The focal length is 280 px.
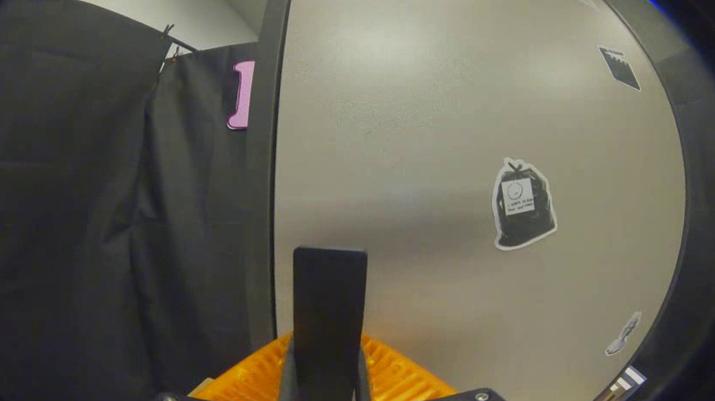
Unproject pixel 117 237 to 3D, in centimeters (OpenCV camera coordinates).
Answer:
(-84.1, 13.9, 72.2)

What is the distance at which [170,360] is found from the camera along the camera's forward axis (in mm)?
724

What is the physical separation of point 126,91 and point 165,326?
42.74 inches

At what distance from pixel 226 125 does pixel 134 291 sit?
2.652ft

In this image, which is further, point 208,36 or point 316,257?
point 208,36

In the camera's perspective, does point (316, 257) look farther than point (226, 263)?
No

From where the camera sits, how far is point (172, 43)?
1.01 meters

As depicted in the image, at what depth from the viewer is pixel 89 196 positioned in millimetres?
626

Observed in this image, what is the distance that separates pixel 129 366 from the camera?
23.00 inches

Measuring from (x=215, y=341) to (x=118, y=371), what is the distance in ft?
1.44

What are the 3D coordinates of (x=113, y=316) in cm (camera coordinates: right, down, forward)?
(-83.1, 45.5, 61.6)

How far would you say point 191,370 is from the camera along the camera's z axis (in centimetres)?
73.4

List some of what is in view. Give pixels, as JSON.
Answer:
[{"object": "pale cabinet door", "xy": [443, 109]}, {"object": "black bag", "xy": [523, 203]}, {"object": "black upright handle", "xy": [329, 290]}]

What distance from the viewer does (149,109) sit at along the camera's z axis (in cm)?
91.8

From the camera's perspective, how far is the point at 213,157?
933mm

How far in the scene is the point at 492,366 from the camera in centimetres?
13.1

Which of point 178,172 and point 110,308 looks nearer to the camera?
point 110,308

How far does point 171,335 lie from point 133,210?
55.5 cm
